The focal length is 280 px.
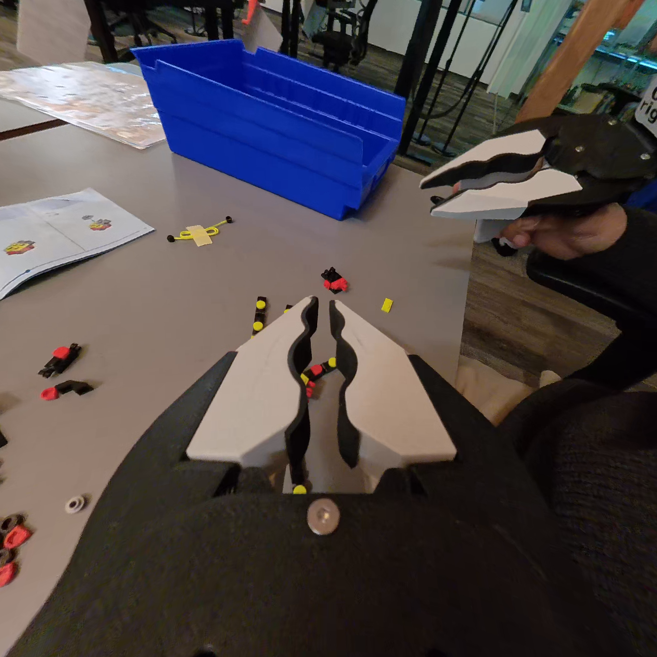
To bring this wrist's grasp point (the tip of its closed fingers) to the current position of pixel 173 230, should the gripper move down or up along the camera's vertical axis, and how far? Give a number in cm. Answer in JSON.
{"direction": "up", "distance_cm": 9.0}

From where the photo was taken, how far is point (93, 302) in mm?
226

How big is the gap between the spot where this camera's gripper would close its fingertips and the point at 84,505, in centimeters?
17.4

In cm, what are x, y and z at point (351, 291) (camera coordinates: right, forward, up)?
(2.4, 29.1, 3.9)

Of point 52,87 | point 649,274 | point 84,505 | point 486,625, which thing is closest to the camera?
point 486,625

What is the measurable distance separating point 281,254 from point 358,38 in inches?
133.98

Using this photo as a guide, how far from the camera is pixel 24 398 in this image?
0.176m

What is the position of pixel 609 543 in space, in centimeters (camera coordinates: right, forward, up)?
(14.2, 13.9, -10.9)

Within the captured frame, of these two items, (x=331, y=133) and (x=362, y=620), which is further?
(x=331, y=133)

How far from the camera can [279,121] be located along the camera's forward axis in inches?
11.67

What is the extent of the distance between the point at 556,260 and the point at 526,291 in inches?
60.50

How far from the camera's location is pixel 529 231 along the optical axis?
0.262 metres

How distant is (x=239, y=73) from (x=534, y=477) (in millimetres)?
647

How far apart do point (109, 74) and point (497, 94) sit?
6.195 m

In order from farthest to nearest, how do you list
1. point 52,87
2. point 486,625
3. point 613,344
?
point 52,87 → point 613,344 → point 486,625

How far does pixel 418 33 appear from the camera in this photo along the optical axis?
1.124m

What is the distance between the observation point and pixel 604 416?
200mm

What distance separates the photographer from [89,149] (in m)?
0.354

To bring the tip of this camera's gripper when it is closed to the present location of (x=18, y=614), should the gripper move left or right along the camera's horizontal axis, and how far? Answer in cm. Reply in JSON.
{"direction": "left", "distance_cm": 14.0}

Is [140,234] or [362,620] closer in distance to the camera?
[362,620]

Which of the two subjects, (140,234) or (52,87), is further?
(52,87)

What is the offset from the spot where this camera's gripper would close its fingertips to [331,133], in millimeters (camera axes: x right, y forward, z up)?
(3, 132, 187)

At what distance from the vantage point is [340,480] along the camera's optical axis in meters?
0.183

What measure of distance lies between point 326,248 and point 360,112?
0.269 meters

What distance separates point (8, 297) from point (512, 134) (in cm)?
42.1

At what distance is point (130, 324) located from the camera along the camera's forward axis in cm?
22.1

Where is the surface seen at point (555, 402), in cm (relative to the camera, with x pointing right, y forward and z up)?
(20.8, 25.2, -6.8)
